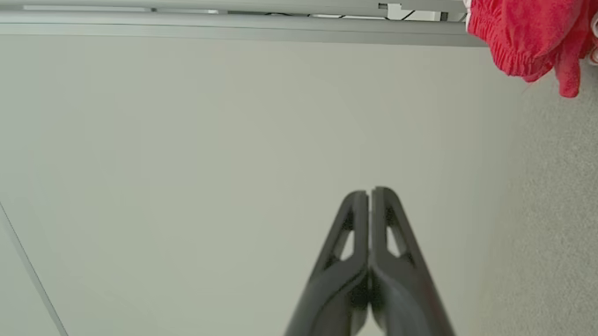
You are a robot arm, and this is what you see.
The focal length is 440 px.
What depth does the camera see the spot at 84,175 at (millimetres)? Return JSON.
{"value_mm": 802}

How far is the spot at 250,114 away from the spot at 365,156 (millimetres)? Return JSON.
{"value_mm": 200}

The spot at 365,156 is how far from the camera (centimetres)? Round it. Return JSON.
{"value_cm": 72}

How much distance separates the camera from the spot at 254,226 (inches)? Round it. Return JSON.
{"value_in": 32}

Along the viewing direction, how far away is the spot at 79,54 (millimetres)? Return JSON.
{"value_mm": 679}

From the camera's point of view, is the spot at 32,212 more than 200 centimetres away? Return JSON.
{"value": false}

